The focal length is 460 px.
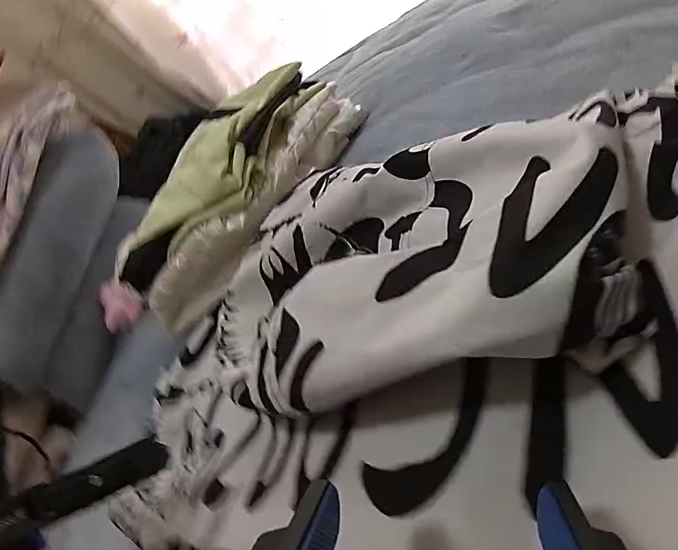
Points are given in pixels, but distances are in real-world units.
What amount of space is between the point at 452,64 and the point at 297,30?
0.926 meters

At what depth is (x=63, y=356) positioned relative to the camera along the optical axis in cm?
87.9

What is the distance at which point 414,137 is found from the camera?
44.6 cm

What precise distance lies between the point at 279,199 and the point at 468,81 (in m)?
0.243

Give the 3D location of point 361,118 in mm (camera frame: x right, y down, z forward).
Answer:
(23, -218, 610)

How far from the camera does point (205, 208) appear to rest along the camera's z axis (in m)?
0.479

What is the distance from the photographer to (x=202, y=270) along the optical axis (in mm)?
529

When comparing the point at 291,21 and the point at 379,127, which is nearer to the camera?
the point at 379,127

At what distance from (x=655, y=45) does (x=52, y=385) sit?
3.760ft

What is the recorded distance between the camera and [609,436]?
130 mm

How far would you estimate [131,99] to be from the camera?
153.0cm

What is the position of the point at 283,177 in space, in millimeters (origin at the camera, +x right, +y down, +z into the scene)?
(-65, -110, 504)

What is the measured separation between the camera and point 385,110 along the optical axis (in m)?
0.581

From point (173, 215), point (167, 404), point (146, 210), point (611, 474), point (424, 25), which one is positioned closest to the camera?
point (611, 474)

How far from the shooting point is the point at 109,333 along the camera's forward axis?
97.6 cm

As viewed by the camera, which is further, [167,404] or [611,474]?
[167,404]

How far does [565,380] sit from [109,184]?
1.144 metres

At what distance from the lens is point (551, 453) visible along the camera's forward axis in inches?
5.60

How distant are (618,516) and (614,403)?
42 mm

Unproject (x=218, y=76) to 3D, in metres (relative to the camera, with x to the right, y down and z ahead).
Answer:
(-0.435, -0.691, 1.439)

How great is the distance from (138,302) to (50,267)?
22.8 cm

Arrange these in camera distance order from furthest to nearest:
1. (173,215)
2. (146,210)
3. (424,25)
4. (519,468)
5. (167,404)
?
(146,210) > (424,25) > (173,215) > (167,404) > (519,468)

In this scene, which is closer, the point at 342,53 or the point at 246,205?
the point at 246,205
